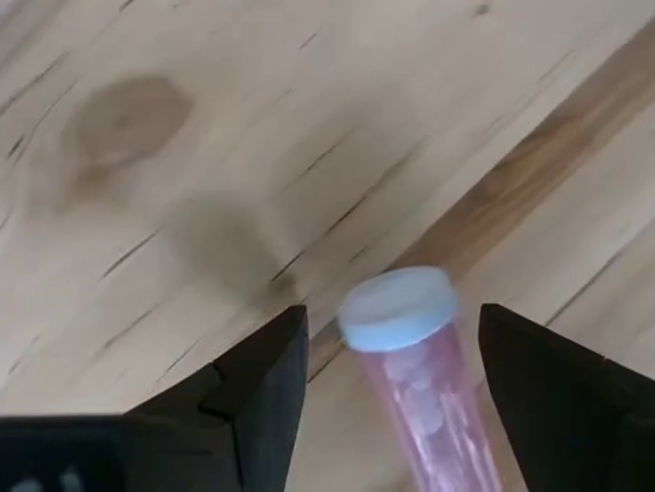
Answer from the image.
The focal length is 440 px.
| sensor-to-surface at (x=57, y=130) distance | 100 millimeters |
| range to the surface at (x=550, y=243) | 116 millimeters |
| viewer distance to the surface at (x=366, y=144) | 106 millimeters |
